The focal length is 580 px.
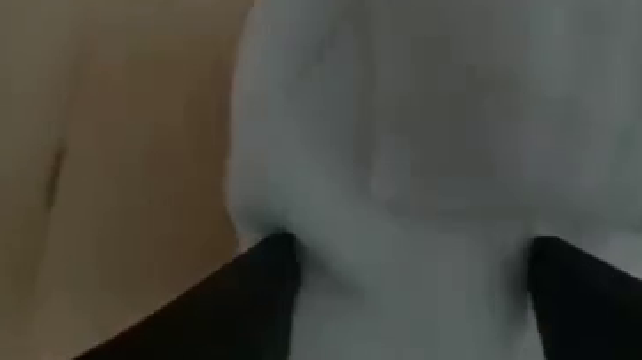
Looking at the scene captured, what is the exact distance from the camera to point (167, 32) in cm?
9.4

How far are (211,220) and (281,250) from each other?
14 mm

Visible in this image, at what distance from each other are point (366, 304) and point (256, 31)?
5.5 cm

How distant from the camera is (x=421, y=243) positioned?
11.1cm

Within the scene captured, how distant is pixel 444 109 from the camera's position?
10.6 centimetres

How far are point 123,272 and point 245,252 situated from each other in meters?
0.02

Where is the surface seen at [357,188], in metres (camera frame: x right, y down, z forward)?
(0.007, 0.002, 0.107)

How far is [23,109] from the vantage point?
91 mm

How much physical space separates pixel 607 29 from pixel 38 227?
107 millimetres

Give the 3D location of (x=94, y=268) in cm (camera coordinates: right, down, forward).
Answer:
(-3.7, 1.5, 9.8)

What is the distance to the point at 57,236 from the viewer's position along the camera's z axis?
0.10 meters

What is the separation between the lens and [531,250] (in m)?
0.10

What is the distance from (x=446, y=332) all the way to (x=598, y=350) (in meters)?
0.04

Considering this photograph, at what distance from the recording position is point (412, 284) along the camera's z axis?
0.367 ft

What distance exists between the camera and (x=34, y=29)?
0.09m

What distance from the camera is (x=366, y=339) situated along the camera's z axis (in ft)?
0.37

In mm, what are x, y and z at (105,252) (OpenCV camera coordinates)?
(-35, 12, 98)

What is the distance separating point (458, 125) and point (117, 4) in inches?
2.43
